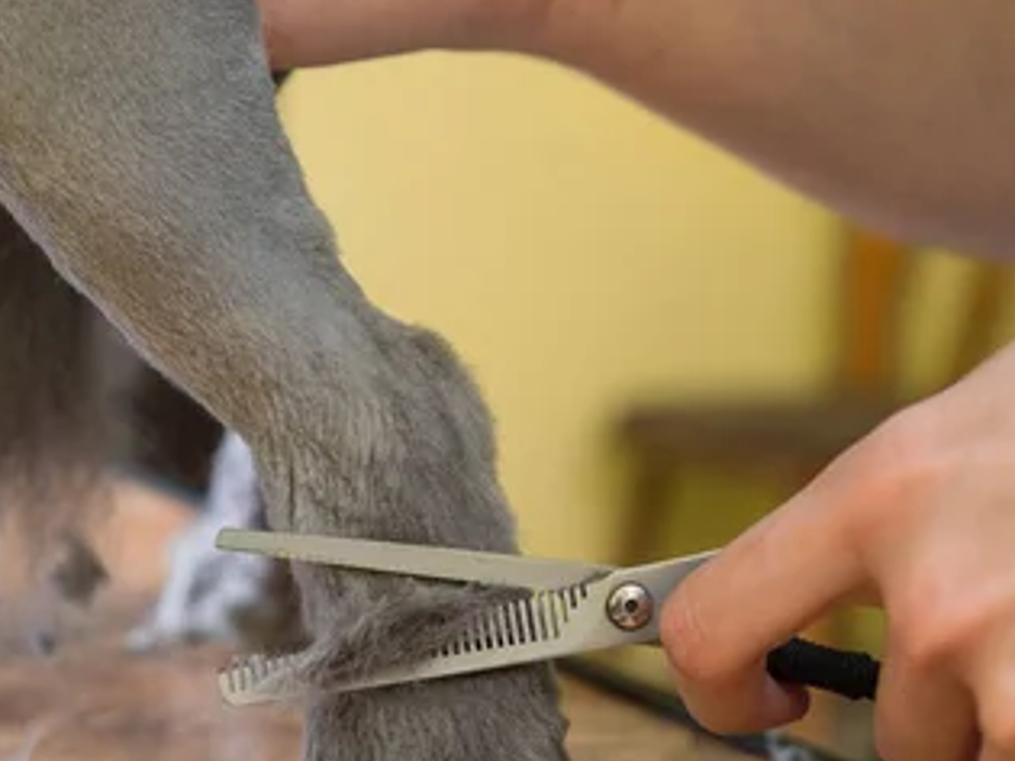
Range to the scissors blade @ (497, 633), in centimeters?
About 50.9 centimeters.

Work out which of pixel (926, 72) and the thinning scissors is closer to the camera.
The thinning scissors.

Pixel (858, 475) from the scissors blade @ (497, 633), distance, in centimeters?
About 7.1 centimeters.

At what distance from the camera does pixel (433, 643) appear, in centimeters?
About 51.1 centimeters.

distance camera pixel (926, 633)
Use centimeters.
About 46.5 centimeters.

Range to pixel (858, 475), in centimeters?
About 47.1 centimeters.

